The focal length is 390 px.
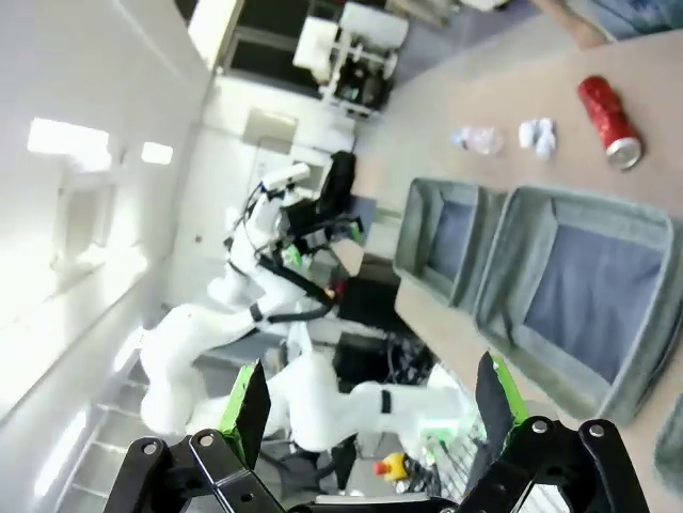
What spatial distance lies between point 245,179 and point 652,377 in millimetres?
6137

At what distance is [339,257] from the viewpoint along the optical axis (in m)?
2.22

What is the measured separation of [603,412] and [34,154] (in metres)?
2.58

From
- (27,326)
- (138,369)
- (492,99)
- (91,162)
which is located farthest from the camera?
(138,369)

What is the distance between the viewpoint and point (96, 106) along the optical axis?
2347 mm

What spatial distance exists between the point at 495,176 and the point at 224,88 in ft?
19.25

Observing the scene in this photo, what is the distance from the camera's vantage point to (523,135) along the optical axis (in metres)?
0.55

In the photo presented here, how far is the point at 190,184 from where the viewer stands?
5.77 m

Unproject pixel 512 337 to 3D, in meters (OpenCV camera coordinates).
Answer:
(0.256, 0.104, 0.536)

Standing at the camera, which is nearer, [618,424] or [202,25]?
[618,424]

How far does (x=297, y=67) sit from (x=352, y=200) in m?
4.47

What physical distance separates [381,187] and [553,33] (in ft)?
4.62

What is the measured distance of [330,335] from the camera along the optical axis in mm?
2999

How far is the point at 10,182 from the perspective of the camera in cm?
151.6

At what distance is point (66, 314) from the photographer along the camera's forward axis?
243.0 centimetres

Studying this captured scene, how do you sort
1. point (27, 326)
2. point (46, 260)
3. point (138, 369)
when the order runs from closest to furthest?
point (27, 326) → point (46, 260) → point (138, 369)

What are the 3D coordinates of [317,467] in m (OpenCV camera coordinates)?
(-0.158, 1.436, 2.556)

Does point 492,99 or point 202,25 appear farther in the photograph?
point 202,25

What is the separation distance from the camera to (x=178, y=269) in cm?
603.1

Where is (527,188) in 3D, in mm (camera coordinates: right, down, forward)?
(256, -106, 485)

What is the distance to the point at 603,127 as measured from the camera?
14.80 inches

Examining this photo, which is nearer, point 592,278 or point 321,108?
point 592,278

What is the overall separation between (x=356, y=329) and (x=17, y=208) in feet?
8.27
